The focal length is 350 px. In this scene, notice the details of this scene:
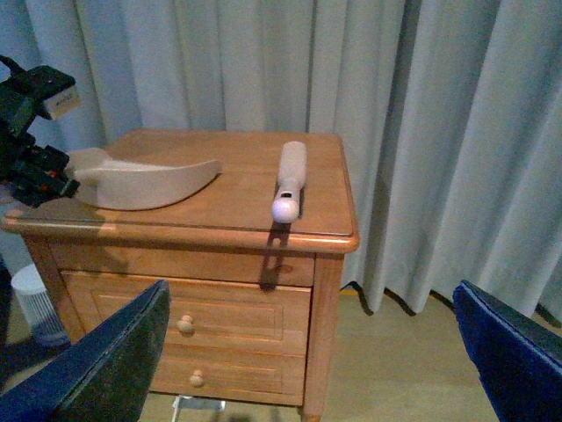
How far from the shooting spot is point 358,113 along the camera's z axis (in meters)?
0.770

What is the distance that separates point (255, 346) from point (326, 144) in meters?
0.405

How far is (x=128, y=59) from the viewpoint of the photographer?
74.2 cm

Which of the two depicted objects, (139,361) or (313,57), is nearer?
(139,361)

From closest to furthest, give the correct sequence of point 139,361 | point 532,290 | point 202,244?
point 139,361 < point 202,244 < point 532,290

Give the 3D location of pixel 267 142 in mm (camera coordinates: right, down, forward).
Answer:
(-28, -147, 713)

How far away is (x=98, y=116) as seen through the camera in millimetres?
818

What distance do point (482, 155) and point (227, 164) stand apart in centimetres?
55.0

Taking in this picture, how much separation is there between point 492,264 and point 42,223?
3.081ft

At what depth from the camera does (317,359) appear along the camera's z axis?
1.854 ft

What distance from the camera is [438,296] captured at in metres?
1.064

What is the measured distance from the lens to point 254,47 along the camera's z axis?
0.709m

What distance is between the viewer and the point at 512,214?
785mm

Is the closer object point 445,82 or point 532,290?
point 445,82

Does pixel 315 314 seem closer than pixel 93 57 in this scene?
Yes

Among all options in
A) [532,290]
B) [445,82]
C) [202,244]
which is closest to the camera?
[202,244]

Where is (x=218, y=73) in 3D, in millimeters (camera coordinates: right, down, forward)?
(-137, -309, 759)

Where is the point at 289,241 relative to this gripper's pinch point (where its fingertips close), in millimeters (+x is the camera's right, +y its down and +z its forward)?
(2, 10, 334)

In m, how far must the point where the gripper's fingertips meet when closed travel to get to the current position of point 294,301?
0.413

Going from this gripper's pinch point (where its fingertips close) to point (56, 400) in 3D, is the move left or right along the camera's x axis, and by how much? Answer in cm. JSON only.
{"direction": "left", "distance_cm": 4.7}

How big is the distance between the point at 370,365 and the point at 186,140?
27.02 inches

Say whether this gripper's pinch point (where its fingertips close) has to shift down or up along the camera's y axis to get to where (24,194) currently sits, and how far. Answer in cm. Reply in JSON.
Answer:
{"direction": "up", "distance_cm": 4.2}

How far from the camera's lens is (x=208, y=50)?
2.410 feet

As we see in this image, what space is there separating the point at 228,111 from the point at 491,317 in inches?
30.14

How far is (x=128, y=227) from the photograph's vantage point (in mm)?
451

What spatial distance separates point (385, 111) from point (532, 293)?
61.1cm

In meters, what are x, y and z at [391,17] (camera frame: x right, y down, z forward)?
(0.214, -0.386, 0.675)
